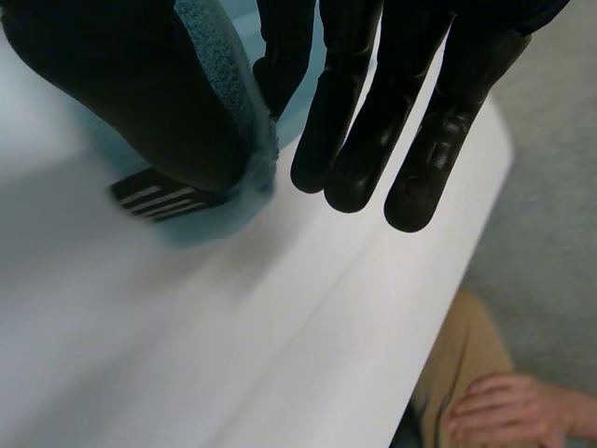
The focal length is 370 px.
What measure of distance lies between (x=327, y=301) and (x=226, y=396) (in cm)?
9.7

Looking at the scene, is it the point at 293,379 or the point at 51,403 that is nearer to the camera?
the point at 51,403

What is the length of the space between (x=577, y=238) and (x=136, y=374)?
788mm

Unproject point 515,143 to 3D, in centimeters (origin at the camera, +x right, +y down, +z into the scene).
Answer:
(40.1, -14.1, 66.4)

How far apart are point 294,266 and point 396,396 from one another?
0.519 feet

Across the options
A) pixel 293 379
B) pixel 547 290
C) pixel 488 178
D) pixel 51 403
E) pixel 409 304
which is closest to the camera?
pixel 51 403

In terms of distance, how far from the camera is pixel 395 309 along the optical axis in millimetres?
323

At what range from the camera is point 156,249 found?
0.650ft

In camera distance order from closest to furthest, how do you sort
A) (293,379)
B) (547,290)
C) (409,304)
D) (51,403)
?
(51,403) → (293,379) → (409,304) → (547,290)

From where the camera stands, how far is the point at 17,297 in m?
0.158

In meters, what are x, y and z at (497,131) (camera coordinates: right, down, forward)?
(0.348, -0.154, 0.627)

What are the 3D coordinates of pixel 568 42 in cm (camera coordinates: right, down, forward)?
(41.5, -27.1, 55.4)

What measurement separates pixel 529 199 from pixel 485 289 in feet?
0.860

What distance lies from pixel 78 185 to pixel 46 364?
0.083 meters

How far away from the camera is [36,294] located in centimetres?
16.3

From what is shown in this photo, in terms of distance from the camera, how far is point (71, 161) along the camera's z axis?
0.178 meters

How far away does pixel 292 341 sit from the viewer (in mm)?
247

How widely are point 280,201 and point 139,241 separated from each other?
0.319ft

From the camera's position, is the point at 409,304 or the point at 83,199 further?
the point at 409,304

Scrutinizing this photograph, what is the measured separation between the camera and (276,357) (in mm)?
238

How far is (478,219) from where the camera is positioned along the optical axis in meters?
0.485

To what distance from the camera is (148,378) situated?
0.188m

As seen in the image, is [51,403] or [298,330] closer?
[51,403]
